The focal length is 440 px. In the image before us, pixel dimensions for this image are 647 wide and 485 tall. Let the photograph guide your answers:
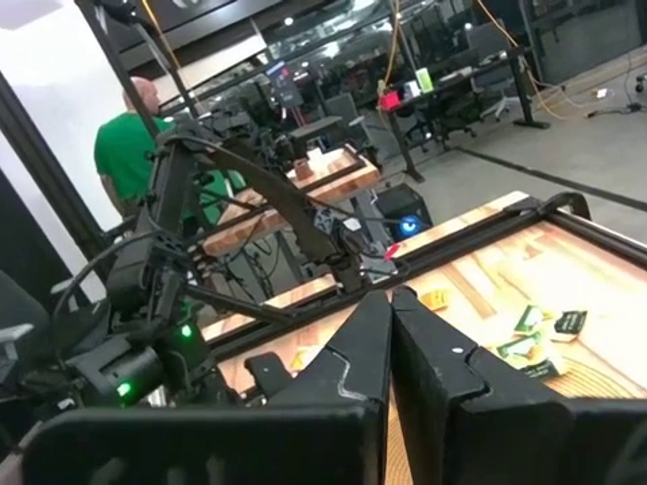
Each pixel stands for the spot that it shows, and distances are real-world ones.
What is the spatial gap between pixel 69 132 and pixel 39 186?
3363 millimetres

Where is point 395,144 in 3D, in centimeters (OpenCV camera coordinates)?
(83.7, -112.2, 499.0)

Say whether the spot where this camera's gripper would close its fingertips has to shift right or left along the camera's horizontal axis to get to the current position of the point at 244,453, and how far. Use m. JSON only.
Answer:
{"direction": "left", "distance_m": 0.025}

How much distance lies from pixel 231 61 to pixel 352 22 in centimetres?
133.6

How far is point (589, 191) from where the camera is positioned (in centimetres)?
264.6

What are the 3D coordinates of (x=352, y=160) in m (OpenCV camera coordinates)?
(0.133, -0.362, 1.946)

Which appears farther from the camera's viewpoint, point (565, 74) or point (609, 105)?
point (565, 74)

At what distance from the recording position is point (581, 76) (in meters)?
4.809

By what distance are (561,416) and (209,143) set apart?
0.564 meters

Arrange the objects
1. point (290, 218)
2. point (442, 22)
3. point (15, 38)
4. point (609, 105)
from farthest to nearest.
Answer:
point (442, 22) > point (609, 105) > point (15, 38) > point (290, 218)

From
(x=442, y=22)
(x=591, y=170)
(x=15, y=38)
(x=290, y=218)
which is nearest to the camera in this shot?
(x=290, y=218)

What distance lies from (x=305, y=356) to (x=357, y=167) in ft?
4.030

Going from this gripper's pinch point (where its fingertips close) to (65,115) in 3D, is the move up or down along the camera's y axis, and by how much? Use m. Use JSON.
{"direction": "up", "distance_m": 1.021}

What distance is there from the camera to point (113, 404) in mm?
402

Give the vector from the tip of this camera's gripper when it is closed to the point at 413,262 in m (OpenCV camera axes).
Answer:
(0.152, 0.019, 0.708)

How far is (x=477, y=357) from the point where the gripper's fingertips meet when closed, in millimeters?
40

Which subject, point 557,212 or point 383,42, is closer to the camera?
point 557,212

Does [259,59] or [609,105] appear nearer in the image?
[609,105]

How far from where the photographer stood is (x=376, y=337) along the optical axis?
0.078 metres

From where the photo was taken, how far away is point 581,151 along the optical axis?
10.757 ft

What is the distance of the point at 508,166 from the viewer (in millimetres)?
3681

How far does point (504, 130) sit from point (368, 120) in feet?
5.037

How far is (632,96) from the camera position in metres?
3.789

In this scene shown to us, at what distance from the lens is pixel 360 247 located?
0.784 m

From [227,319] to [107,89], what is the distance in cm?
345.0

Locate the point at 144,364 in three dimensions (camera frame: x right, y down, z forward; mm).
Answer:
(-170, 117, 434)

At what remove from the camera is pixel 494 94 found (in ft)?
16.696
